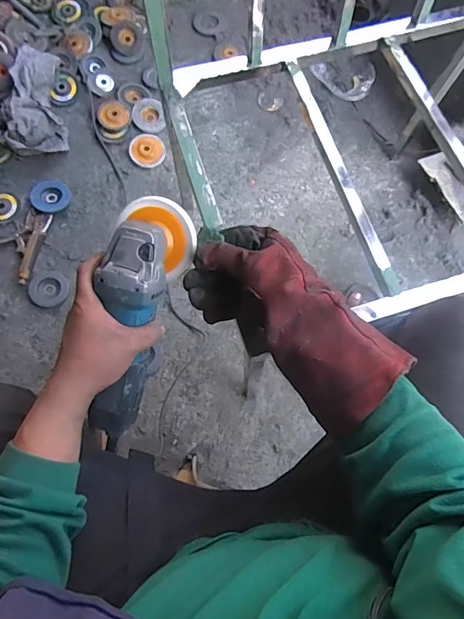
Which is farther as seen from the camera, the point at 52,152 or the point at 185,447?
the point at 52,152

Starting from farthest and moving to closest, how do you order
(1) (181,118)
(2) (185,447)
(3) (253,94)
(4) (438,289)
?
(3) (253,94), (2) (185,447), (1) (181,118), (4) (438,289)

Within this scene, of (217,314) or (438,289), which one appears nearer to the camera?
(217,314)

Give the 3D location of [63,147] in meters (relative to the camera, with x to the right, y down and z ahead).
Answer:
(-0.450, -0.432, 1.097)

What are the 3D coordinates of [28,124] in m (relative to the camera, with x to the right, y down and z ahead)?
(-0.510, -0.464, 1.031)

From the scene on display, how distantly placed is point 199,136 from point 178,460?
853mm

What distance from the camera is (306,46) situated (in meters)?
0.696

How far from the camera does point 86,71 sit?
3.783 ft

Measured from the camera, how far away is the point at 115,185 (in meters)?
1.089

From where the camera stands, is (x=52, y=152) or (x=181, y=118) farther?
(x=52, y=152)

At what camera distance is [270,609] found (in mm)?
277

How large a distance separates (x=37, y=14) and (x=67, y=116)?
33.9 centimetres

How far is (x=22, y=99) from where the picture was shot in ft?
3.395

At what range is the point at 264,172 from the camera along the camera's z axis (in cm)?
113.1

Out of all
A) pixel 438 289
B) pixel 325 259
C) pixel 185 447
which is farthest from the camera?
pixel 325 259

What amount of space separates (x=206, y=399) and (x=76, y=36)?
107.2cm

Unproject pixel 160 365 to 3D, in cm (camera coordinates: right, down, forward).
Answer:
(-17.0, 13.3, 98.0)

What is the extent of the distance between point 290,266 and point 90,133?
36.66 inches

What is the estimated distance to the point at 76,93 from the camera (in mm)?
1146

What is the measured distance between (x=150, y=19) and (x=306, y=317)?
455mm

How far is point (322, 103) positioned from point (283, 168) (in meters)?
0.249

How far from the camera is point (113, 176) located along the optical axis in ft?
3.591

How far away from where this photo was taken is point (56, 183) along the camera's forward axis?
105.4cm
